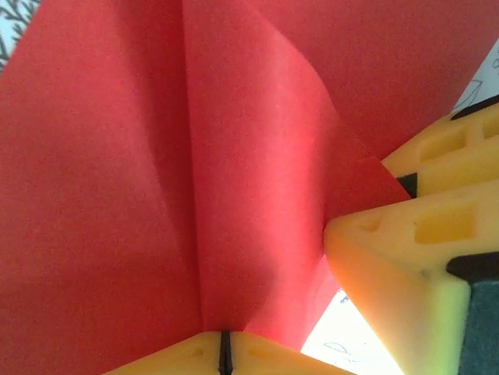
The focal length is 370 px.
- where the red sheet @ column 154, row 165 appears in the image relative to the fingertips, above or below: above
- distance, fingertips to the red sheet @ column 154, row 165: 2.0 inches
